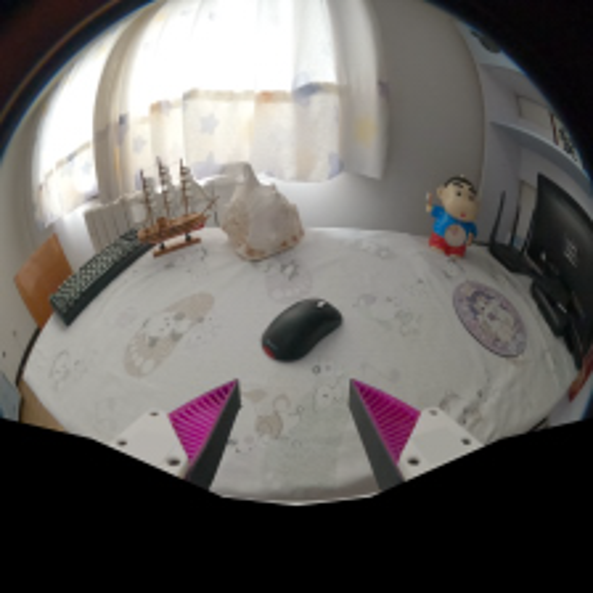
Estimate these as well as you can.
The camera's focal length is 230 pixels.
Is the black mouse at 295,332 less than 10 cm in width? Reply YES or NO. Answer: YES.
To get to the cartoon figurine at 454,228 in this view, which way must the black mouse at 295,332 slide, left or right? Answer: right
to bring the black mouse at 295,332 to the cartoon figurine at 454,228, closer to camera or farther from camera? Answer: farther
